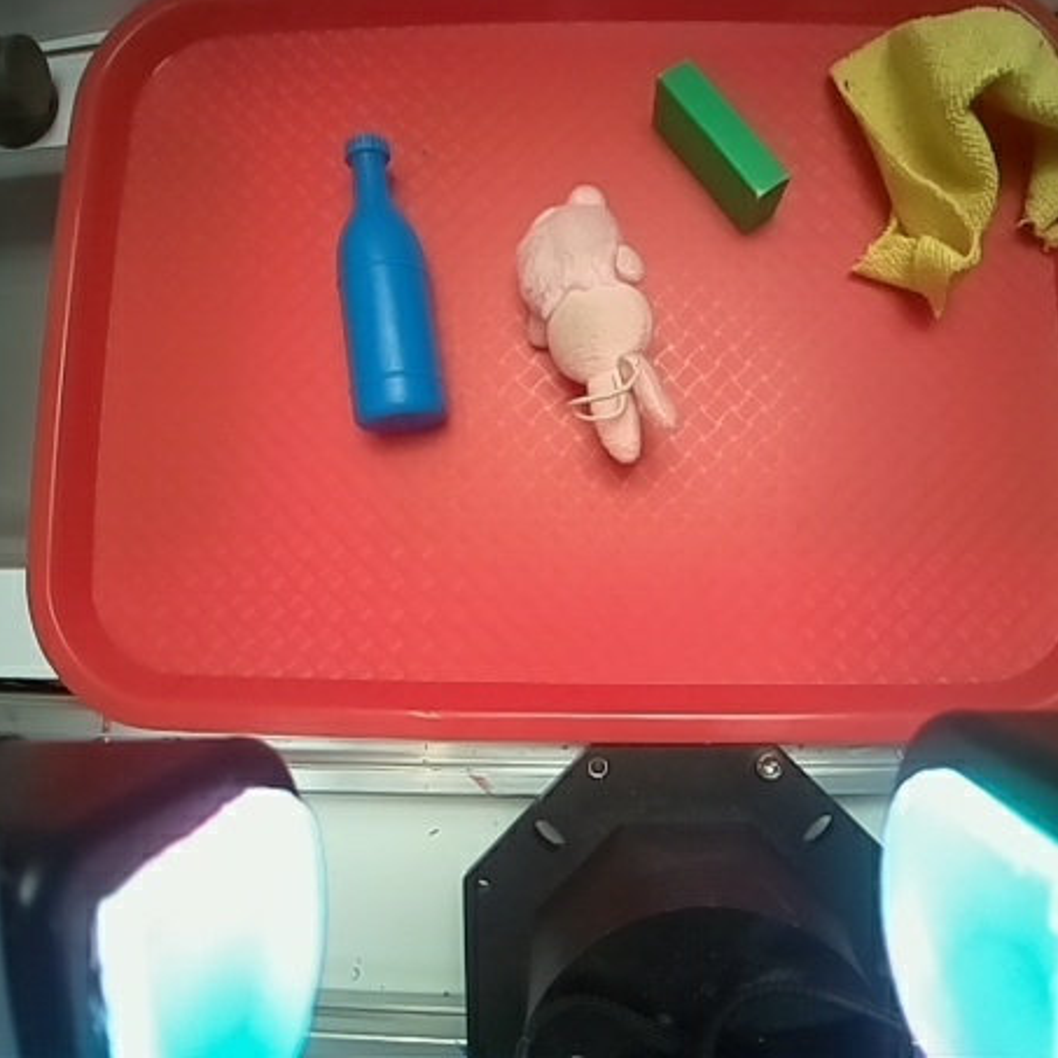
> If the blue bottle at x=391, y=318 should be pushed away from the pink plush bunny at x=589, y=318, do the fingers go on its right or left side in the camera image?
Right.
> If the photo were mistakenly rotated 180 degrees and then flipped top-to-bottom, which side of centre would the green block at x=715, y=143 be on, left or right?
Left.
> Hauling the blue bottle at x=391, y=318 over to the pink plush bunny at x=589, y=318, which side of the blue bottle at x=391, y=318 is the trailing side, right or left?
Left.
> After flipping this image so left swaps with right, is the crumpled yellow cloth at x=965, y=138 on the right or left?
Left.
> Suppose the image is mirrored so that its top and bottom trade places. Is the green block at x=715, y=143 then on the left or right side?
Right.
